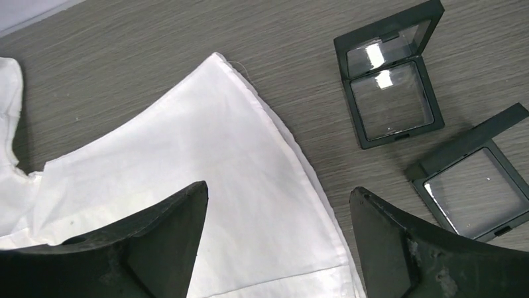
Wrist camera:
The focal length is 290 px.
To line the gripper up with the fabric located at [274, 271], it needs to move 0.5 cm to the left.
The axial distance from the jaws to the fabric located at [274, 271] is 0.8 cm.
